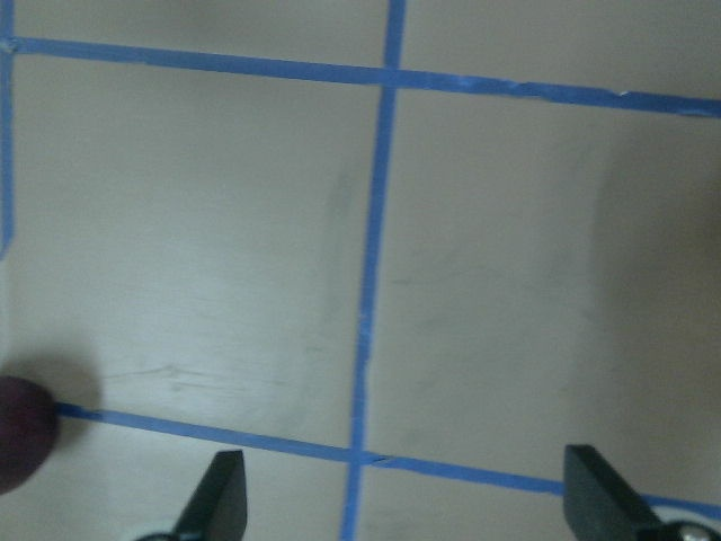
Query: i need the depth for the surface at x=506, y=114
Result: Close to 11.7 in.
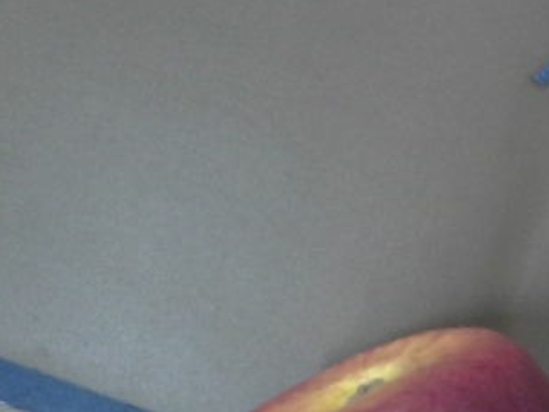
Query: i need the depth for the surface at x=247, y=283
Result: Close to 7.4 in.
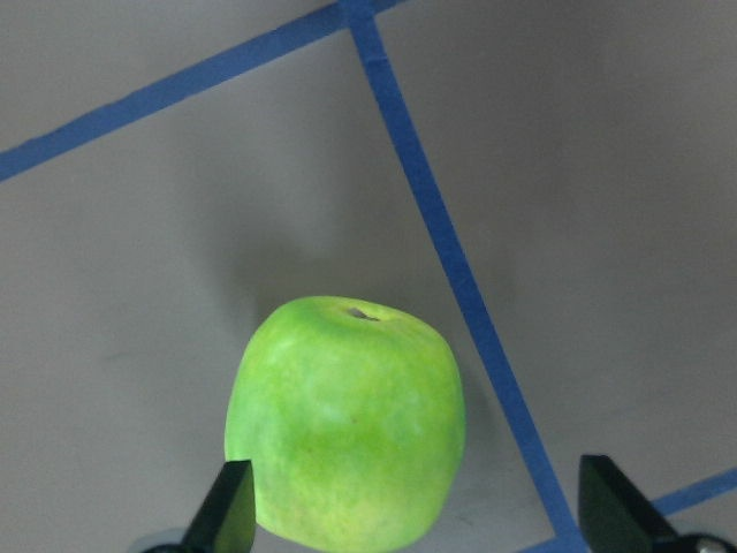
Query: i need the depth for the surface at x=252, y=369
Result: Close to 6.9 in.
